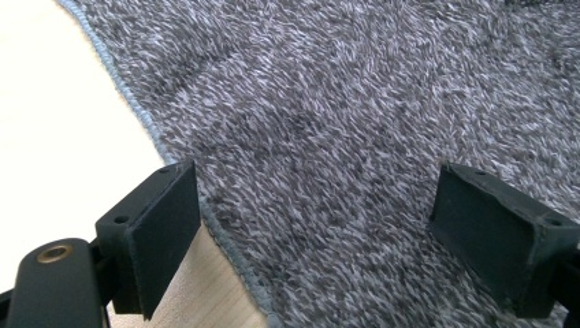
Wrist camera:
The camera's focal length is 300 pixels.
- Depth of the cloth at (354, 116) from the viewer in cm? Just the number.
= 12.1
